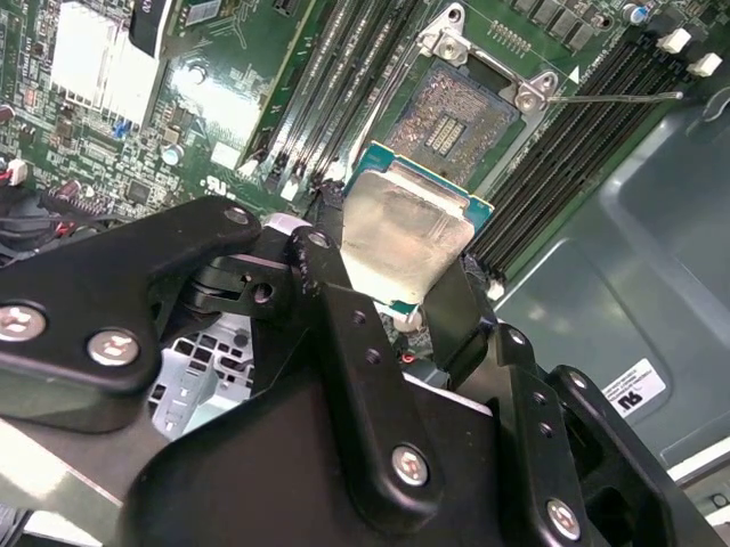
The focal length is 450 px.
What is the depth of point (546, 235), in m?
0.265
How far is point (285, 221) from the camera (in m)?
0.125
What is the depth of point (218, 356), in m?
0.317
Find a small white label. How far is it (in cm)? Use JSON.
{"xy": [627, 389], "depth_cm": 18.4}
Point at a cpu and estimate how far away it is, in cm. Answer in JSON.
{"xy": [405, 234], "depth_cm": 14.5}
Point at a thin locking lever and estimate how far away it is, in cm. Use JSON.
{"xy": [616, 98], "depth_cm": 21.8}
